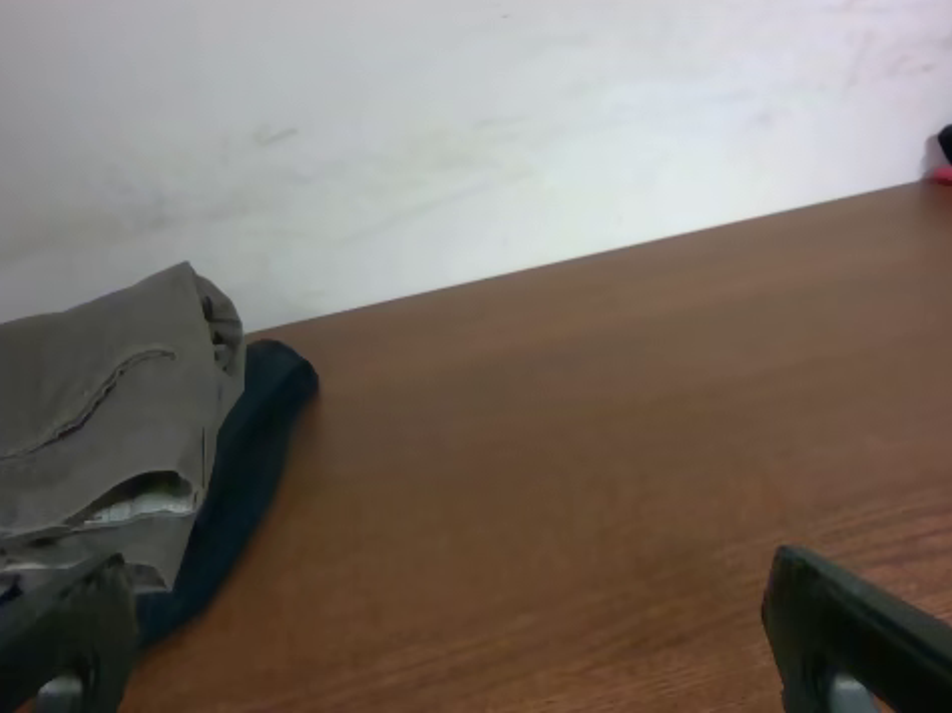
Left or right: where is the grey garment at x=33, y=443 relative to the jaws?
Left.
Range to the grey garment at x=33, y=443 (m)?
0.355m.
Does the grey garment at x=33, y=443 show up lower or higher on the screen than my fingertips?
Higher.
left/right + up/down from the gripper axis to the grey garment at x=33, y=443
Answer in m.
0.232m to the left and 0.128m down.
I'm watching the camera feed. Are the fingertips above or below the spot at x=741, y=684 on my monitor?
Above.
